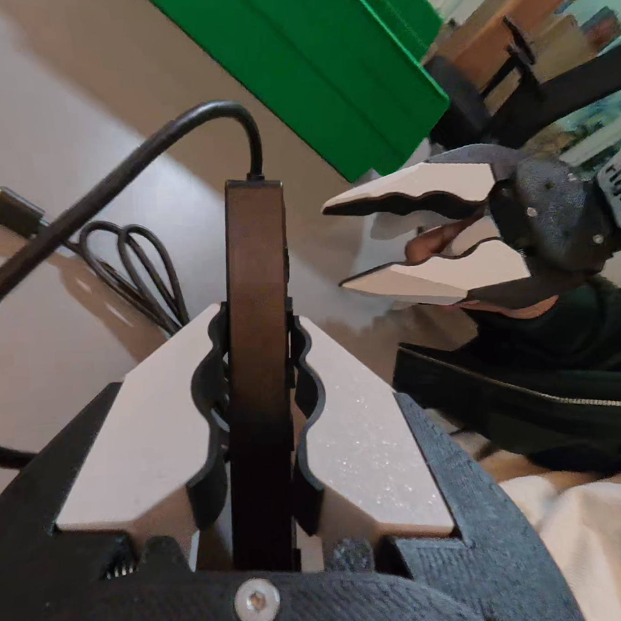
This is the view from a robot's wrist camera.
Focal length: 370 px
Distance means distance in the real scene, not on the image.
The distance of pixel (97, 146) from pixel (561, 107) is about 73 inches.
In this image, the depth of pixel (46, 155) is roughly 7 inches.
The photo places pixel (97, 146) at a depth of 8 inches.
